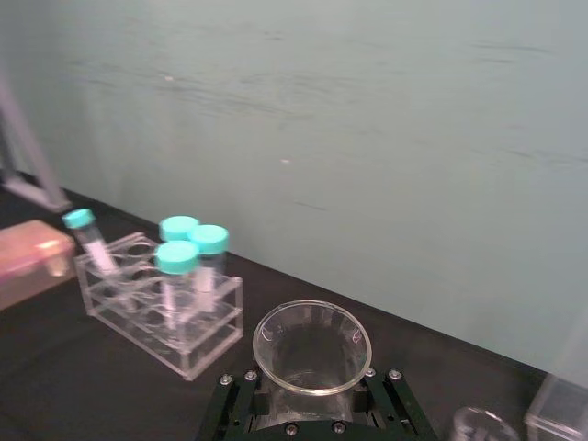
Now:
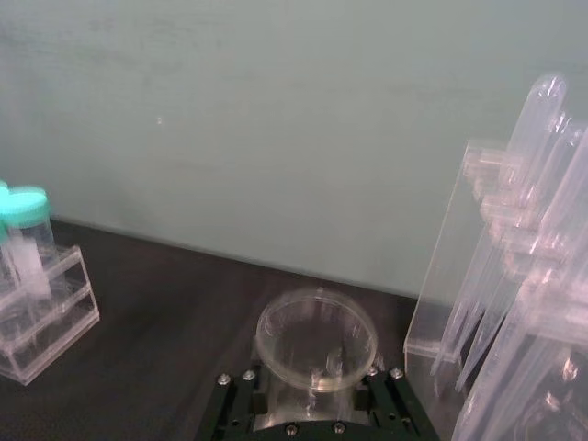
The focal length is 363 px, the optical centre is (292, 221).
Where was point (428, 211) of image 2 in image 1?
[552, 277]
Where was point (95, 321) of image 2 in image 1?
[238, 337]
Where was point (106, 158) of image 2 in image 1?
[235, 189]
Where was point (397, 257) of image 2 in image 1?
[509, 319]
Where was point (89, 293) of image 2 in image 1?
[239, 314]
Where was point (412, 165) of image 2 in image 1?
[537, 228]
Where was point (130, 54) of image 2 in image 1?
[271, 104]
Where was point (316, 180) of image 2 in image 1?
[430, 230]
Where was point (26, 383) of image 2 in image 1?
[191, 379]
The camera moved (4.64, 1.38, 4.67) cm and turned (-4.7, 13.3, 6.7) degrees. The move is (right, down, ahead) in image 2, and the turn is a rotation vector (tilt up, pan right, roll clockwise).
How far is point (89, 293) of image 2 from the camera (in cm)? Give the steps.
In image 1: (239, 314)
Lens distortion: small
Corrected for the turn = (239, 314) rotated by (4.7, -13.3, -6.7) degrees = (161, 298)
Disparity in x = 161 - 89 = 72 px
Pixels from centre = 161 - 292 = -131 px
Depth = (focal length · move right - pixels from centre · move ahead) / disparity = (363 · 4.64 - (-131) · 4.67) / 72 = (1684.32 - (-611.77)) / 72 = 2296.09 / 72 = 31.9 cm
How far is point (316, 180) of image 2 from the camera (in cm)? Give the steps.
In image 1: (430, 230)
Lens distortion: small
Corrected for the turn = (430, 230) rotated by (4.7, -13.3, -6.7) degrees = (339, 190)
Disparity in x = 339 - 316 = 23 px
Pixels from centre = 339 - 292 = 47 px
Depth = (focal length · move right - pixels from centre · move ahead) / disparity = (363 · 4.64 - 47 · 4.67) / 23 = (1684.32 - 219.49) / 23 = 1464.83 / 23 = 63.7 cm
